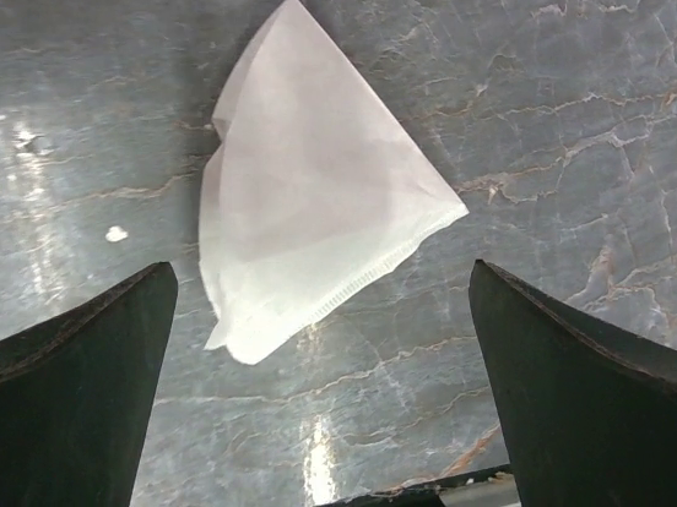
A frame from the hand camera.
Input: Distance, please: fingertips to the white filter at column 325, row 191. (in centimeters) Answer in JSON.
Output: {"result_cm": 6.3}
